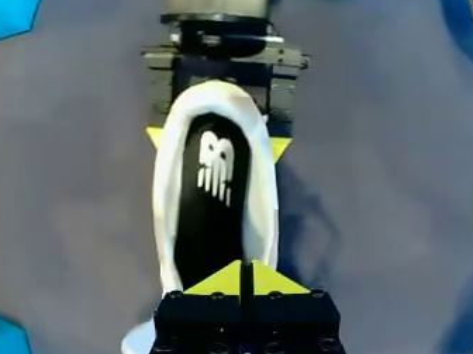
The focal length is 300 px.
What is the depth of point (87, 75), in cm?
30.0
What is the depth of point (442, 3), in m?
0.322
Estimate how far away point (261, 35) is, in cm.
21.0
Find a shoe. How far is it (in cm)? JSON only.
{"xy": [214, 201], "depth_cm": 24.9}
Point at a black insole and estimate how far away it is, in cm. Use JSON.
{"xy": [217, 149], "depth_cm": 25.1}
